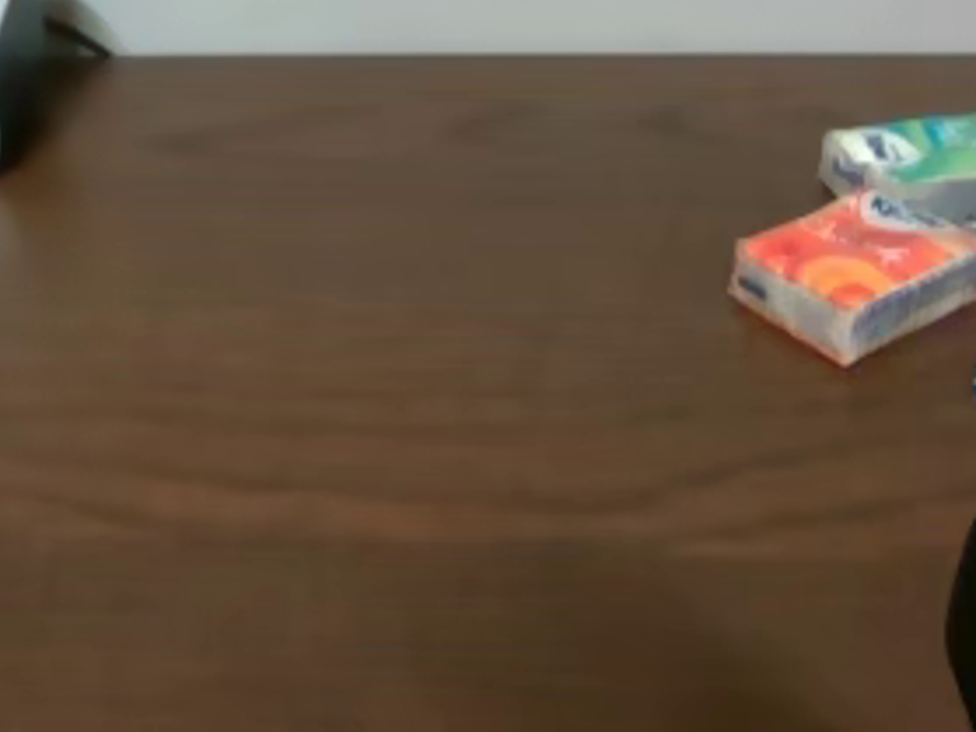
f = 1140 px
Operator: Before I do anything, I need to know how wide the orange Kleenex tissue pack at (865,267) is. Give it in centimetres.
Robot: 8 centimetres
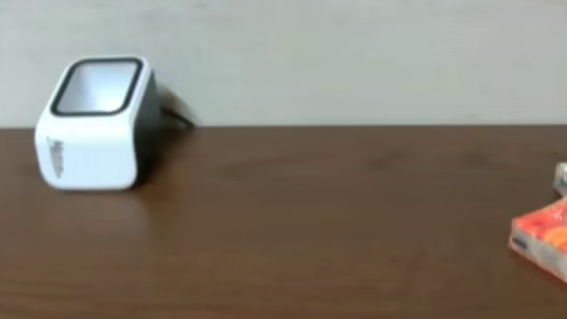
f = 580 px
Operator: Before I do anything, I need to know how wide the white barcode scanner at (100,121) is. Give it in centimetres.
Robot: 11 centimetres
